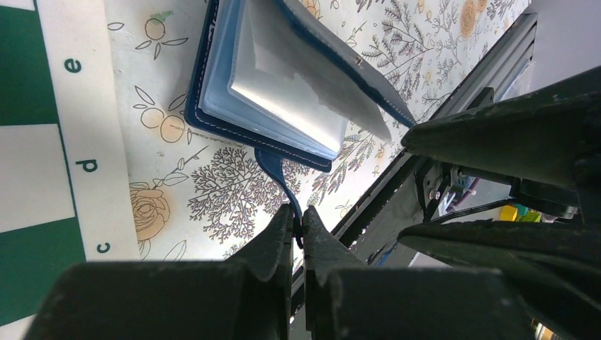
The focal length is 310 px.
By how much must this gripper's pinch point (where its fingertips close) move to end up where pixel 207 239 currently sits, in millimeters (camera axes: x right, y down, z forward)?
(-50, 17, 18)

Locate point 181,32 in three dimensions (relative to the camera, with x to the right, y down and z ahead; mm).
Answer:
(-53, -61, 132)

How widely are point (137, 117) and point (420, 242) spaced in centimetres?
12.2

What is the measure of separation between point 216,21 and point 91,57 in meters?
0.05

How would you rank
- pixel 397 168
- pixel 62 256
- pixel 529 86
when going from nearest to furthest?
1. pixel 62 256
2. pixel 397 168
3. pixel 529 86

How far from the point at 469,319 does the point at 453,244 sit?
0.07 metres

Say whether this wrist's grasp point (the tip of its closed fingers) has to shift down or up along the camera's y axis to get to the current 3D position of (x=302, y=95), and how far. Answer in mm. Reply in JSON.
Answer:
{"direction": "up", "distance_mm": 58}

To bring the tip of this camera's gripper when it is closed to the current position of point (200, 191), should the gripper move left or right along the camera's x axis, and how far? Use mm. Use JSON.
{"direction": "left", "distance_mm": 50}

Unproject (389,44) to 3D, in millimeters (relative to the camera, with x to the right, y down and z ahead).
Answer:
(69, -102, 239)

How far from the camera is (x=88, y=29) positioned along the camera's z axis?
0.359ft

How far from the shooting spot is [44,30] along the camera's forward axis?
0.10 metres

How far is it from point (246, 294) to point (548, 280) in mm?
105

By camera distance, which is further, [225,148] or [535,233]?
[225,148]

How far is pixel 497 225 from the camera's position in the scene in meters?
0.09

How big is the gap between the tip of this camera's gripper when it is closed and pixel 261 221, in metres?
0.05

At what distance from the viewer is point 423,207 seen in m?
0.35

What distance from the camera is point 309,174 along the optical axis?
0.21 metres

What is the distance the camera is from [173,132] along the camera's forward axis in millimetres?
141

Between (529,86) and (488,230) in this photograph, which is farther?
(529,86)

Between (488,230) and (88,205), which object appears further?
(88,205)

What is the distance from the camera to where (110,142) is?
0.12m

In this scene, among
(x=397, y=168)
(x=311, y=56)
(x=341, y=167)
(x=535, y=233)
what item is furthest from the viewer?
(x=397, y=168)

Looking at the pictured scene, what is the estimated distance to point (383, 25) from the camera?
8.98 inches

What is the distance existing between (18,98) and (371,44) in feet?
0.67

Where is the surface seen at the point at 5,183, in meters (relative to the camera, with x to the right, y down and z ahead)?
(-0.102, 0.004, 0.104)

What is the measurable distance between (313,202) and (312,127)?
0.07 m

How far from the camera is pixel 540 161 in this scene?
11.2 centimetres
